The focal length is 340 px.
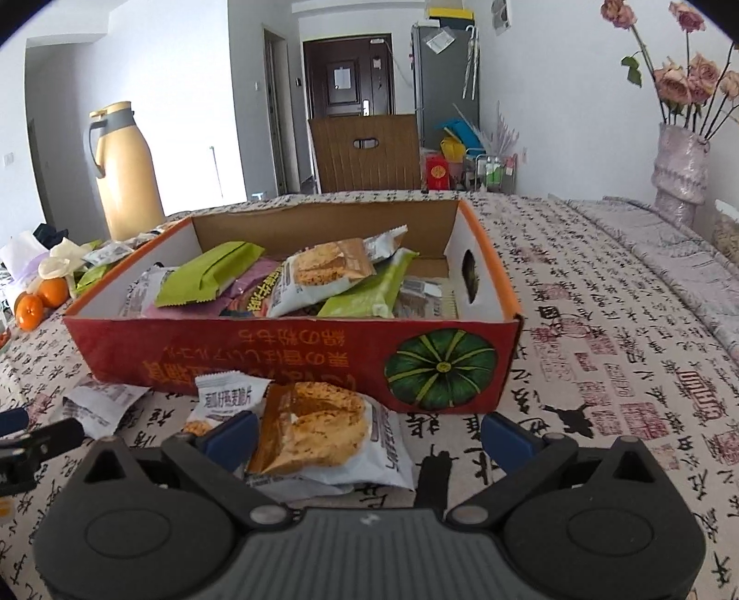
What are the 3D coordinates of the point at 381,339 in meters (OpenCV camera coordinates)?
(0.005, 0.003, 0.167)

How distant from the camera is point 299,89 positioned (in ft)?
11.602

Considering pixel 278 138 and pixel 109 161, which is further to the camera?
pixel 278 138

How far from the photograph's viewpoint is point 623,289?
31.6cm

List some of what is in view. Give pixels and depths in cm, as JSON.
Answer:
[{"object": "cracker packet", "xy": [319, 429], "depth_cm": 15.4}, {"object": "red box", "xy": [287, 365], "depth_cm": 18.6}]

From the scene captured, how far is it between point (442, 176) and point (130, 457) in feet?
6.519

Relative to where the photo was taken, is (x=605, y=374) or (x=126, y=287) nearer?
(x=605, y=374)

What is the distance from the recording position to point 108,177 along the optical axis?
0.494 metres

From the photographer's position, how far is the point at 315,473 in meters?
0.147

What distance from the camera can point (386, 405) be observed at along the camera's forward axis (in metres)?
0.199

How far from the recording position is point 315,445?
0.480 feet

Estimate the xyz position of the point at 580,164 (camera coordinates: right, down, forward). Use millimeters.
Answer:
(812, -656, 1028)

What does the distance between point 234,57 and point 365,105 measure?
2.336m

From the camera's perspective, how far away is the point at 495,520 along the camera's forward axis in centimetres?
5.4

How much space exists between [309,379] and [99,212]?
391.6 cm

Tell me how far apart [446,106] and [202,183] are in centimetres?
219.2

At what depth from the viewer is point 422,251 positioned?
1.217 ft

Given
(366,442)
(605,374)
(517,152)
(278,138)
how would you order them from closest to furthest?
(366,442) < (605,374) < (517,152) < (278,138)
